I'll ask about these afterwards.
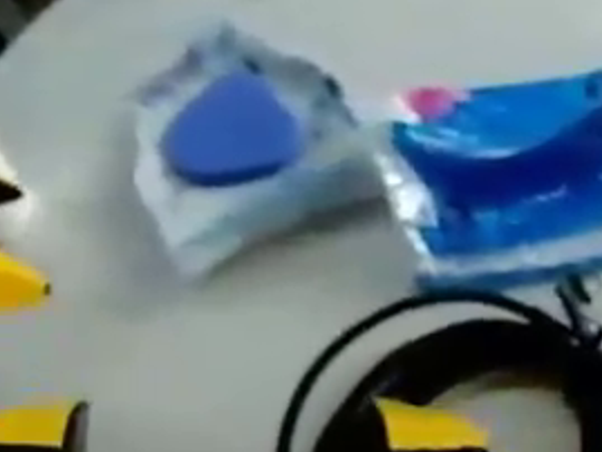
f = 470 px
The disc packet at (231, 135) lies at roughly 0.266 m from the camera.
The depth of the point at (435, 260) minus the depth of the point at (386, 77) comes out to -0.097 m.
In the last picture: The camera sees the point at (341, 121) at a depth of 0.244 m.
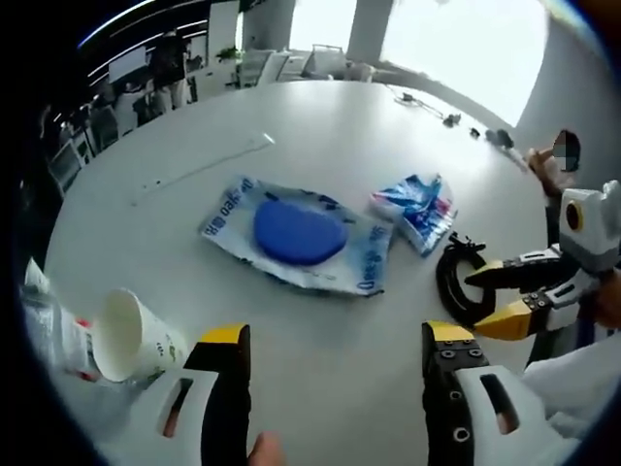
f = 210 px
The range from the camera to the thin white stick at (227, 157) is 0.317 m.
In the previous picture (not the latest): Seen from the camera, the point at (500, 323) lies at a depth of 0.147 m.
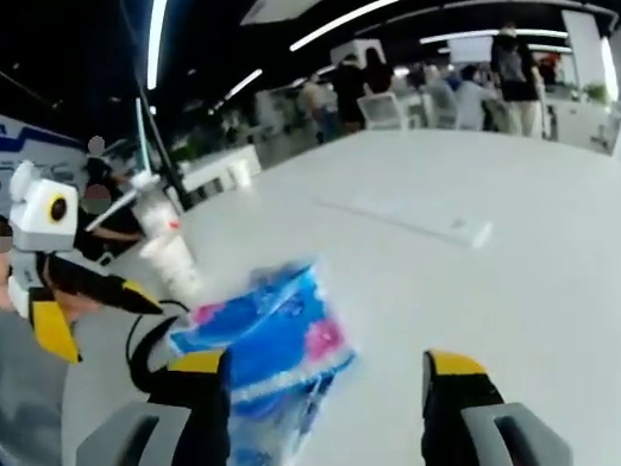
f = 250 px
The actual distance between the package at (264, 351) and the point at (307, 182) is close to 0.471 m.
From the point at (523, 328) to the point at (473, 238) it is 0.130 m.
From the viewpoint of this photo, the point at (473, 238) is 0.239 m away.
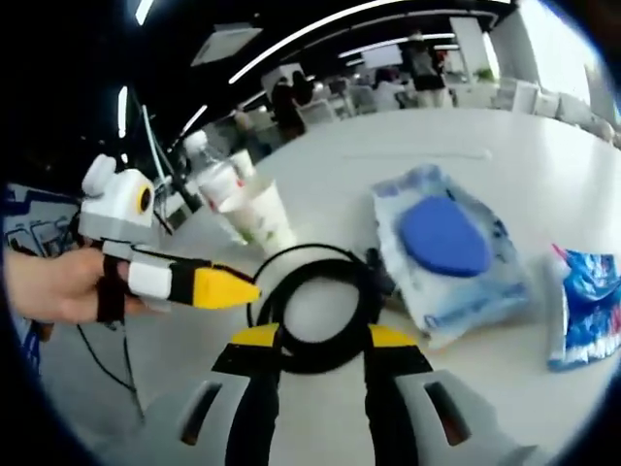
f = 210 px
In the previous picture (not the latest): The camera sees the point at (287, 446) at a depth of 0.113 m.
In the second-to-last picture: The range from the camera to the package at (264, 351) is 0.171 m.
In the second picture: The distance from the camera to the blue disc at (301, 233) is 0.222 m.
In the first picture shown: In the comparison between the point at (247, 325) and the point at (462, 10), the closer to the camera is the point at (247, 325).
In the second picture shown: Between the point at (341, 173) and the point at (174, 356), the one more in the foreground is the point at (174, 356).
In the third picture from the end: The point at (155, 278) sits 0.173 m from the camera.
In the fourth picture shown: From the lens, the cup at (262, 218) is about 0.205 m away.
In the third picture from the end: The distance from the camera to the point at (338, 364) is 0.158 m.
